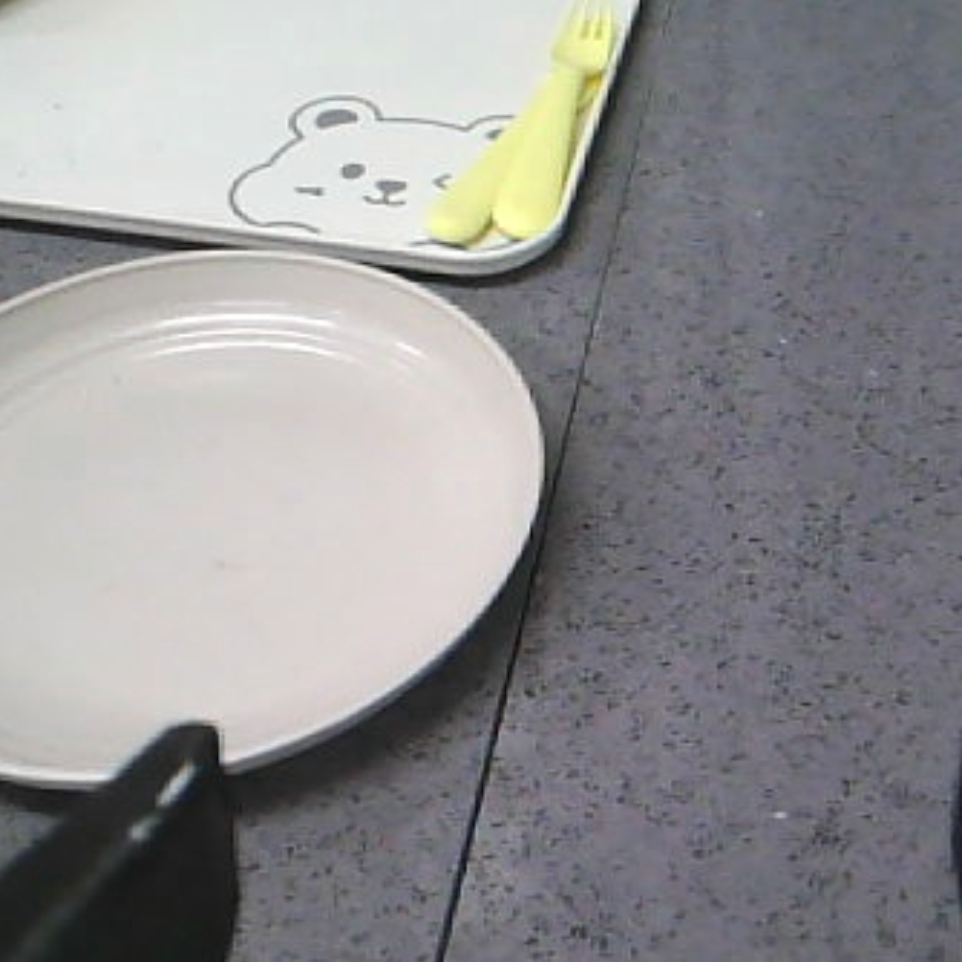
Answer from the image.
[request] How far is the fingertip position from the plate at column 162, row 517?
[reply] roughly 32.1 cm
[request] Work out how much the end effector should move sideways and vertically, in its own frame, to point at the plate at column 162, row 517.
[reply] left by 12.7 cm, down by 9.9 cm
